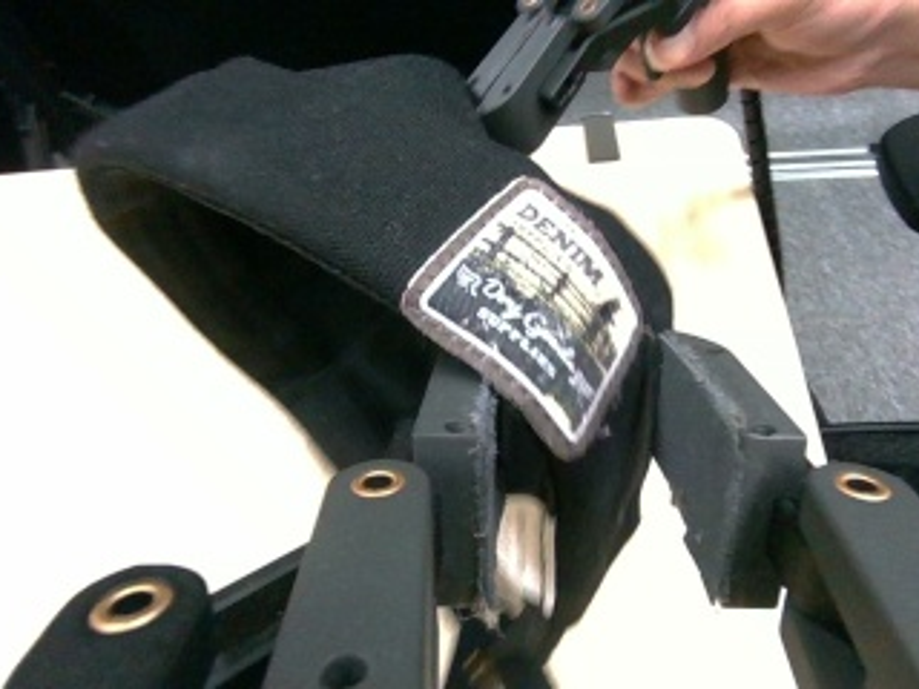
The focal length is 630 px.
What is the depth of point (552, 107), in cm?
19.8
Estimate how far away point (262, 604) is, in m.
0.064
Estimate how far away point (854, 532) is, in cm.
6.1
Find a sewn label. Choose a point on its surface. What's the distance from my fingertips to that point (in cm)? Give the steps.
Where the fingertips would meet: at (578, 386), depth ≈ 11.4 cm
Sewn label: at (518, 297), depth ≈ 11.5 cm
Ahead = object depth − fingertip depth = 11.5 − 11.4 = 0.1 cm
Right of the fingertips ≈ -1.1 cm
Down from the fingertips ≈ -1.6 cm
Straight-line distance = √(ahead² + right² + down²) = √(0.1² + (-1.1)² + (-1.6)²) = 1.9 cm
